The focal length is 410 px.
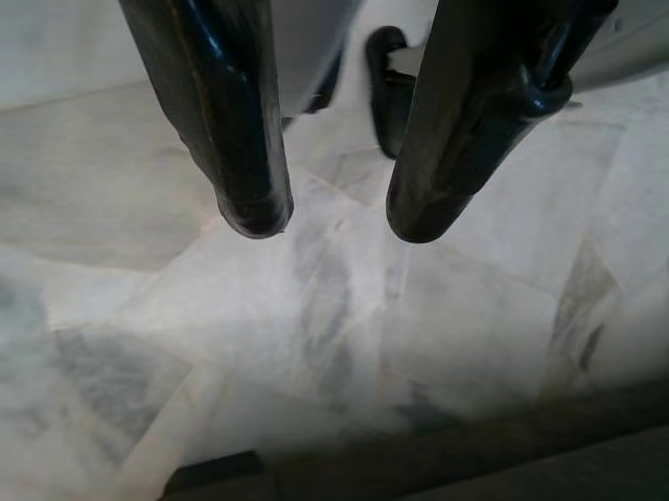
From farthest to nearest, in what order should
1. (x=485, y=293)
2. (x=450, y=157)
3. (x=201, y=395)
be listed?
(x=485, y=293) > (x=201, y=395) > (x=450, y=157)

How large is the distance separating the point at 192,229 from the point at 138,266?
0.301ft

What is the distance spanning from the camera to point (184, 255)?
1.962 feet

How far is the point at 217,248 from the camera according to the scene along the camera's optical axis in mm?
608

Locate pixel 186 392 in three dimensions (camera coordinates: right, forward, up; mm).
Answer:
(-228, 621, -219)

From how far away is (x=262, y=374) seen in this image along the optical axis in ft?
2.123

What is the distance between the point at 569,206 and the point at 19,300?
2.883ft

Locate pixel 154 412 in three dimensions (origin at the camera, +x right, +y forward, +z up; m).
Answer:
(-0.273, 0.612, -0.246)

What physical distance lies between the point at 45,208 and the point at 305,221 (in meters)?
0.351

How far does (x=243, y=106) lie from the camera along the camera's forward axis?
58 millimetres

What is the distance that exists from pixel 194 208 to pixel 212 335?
19.1 cm

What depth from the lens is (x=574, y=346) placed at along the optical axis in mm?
800

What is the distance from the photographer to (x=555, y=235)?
745 millimetres

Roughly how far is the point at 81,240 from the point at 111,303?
0.314 ft

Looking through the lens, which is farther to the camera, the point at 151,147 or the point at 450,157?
the point at 151,147

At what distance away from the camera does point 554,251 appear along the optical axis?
2.461ft

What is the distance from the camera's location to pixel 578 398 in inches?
32.42

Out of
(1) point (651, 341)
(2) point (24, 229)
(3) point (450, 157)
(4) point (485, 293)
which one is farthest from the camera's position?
(1) point (651, 341)

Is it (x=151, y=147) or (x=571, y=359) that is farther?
(x=571, y=359)

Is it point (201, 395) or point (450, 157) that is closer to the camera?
point (450, 157)

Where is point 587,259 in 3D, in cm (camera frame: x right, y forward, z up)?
(46.9, 77.5, -2.3)

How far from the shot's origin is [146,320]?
1.955 feet

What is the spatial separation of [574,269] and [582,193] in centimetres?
14.1
